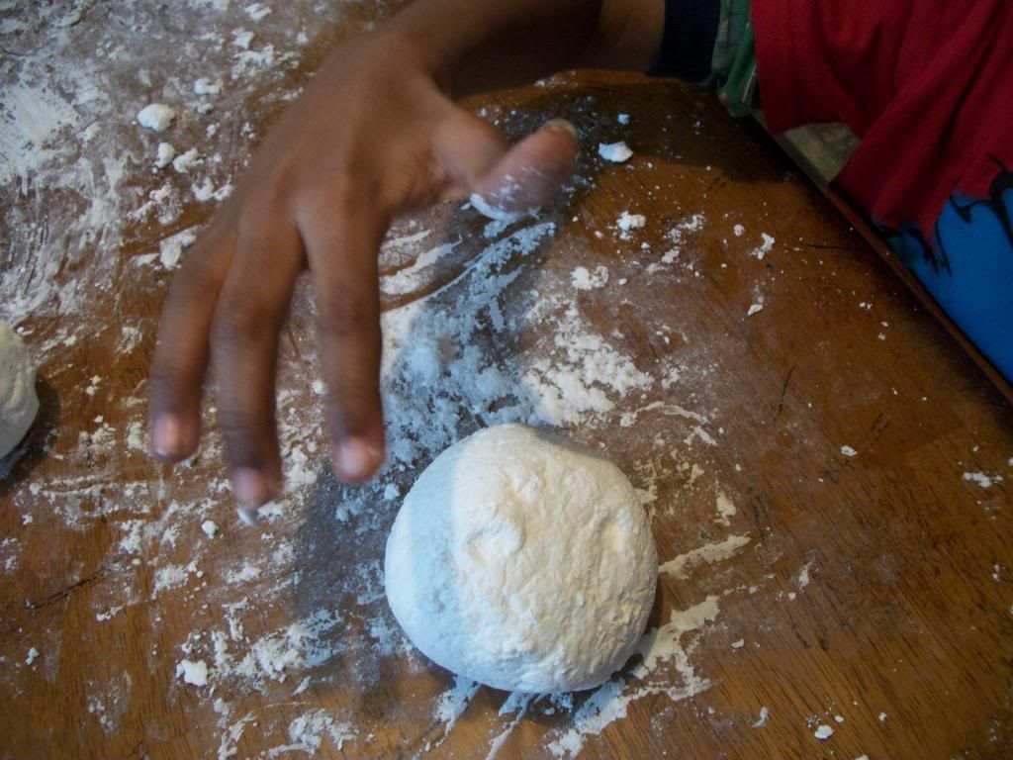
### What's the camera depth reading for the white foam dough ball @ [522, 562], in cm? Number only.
27.7

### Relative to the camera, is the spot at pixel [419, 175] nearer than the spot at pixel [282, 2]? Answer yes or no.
yes

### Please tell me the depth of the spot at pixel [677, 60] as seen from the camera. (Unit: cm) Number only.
34.4

